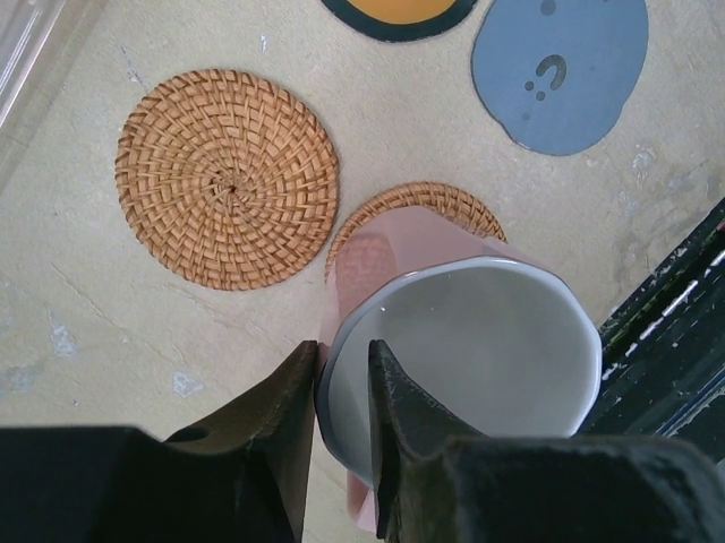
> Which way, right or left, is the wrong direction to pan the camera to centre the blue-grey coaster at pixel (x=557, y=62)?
Left.
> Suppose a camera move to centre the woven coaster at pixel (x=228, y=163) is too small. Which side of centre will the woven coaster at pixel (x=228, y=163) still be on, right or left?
Left.
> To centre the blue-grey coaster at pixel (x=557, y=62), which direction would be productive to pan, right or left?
Right.
